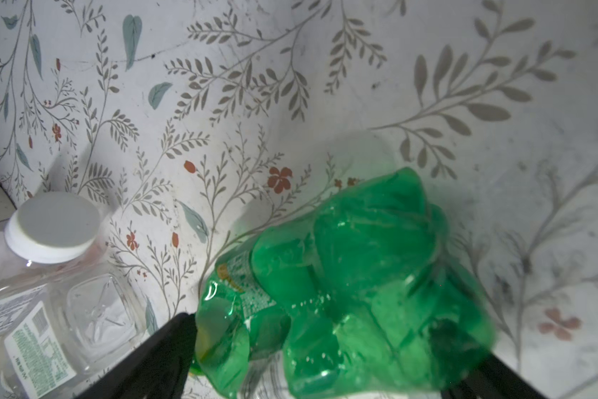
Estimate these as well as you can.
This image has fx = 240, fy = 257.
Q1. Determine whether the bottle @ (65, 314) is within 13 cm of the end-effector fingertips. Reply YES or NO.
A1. NO.

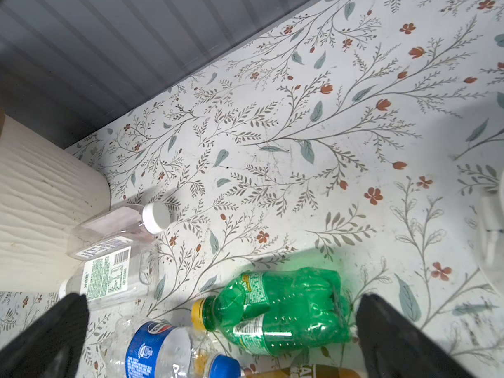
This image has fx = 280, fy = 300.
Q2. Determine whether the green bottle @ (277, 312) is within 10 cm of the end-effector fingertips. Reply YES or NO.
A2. NO.

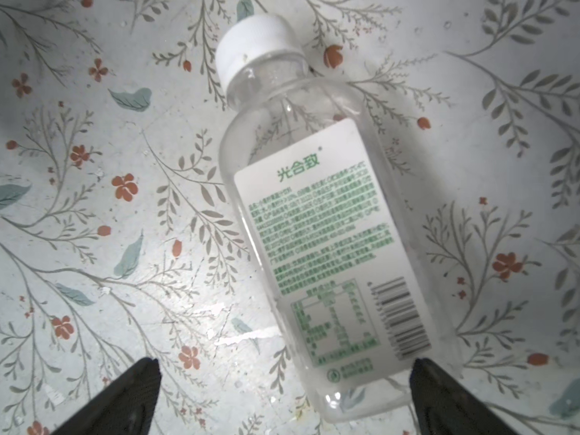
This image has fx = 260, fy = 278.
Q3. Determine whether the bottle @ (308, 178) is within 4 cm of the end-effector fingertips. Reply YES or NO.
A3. NO.

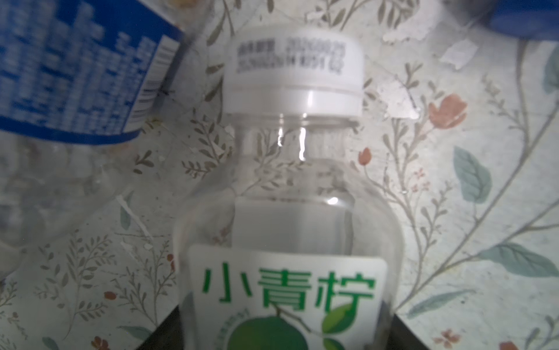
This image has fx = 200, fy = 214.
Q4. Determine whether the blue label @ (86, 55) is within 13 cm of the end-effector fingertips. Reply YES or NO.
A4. YES.

